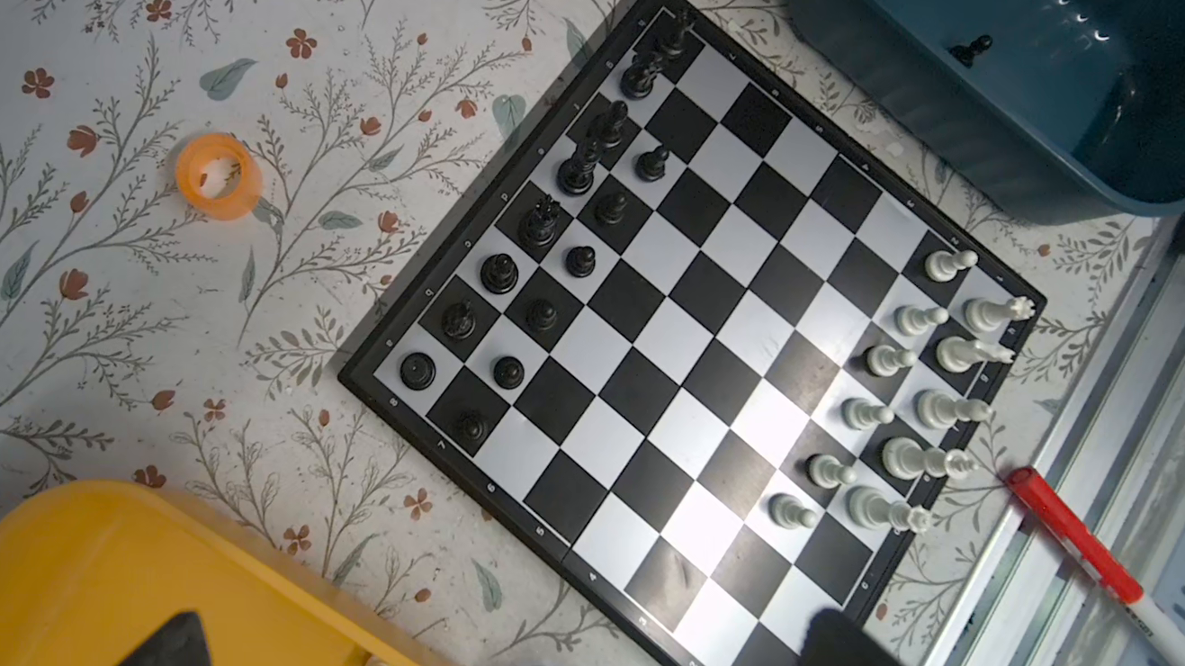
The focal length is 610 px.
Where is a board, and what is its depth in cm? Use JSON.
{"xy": [692, 372], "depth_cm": 32.1}
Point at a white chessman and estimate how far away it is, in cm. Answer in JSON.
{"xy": [877, 510], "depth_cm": 30.6}
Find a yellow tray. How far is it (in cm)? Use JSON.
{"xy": [103, 555], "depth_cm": 29.5}
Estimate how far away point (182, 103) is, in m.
0.336
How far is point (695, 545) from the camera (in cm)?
30.8
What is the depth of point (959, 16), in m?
0.381
